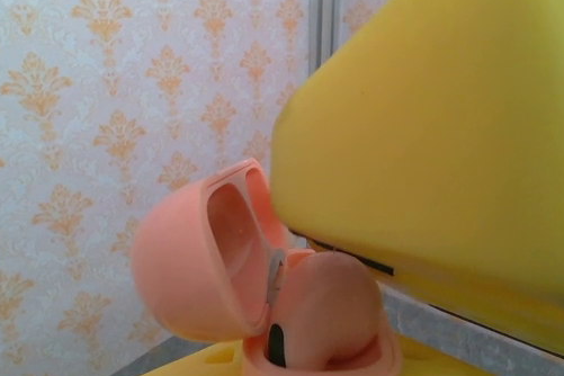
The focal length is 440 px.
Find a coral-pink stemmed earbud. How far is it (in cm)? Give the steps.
Location: (329, 305)
Edges: (274, 305), (379, 320)
Size in the image = √((379 - 274)² + (320 - 305)²) = 106 px
Real size ≈ 1.6 cm
Depth = focal length × real size / size in the image = 440 × 1.6 / 106 = 6.6 cm
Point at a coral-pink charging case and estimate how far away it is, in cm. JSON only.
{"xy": [191, 244], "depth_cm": 5.4}
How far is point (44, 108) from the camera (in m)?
0.405
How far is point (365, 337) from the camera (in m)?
0.065
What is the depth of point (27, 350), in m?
0.445
